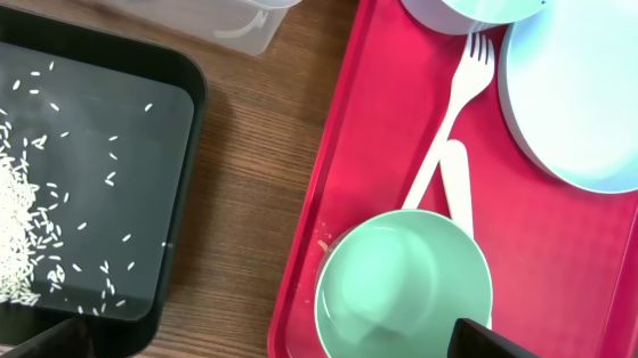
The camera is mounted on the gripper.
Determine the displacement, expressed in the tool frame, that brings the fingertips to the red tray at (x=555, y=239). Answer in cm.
The hand-frame displacement from the fingertips to the red tray at (x=555, y=239) is 23.3 cm to the right, 8.6 cm down and 19.0 cm forward.

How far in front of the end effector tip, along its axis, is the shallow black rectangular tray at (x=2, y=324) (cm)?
10.0 cm ahead.

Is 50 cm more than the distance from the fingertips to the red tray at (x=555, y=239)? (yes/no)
Yes

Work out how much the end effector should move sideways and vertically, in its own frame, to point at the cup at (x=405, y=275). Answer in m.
Aligning the claw with the cup at (x=405, y=275) in the gripper's own frame takes 0.099 m to the right and 0.096 m down.

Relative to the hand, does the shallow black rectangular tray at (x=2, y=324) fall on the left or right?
My answer: left.

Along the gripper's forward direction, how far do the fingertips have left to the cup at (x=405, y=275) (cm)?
15.6 cm ahead.

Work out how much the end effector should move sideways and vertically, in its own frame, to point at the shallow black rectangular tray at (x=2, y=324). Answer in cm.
You'd move 16.6 cm to the left and 9.3 cm down.

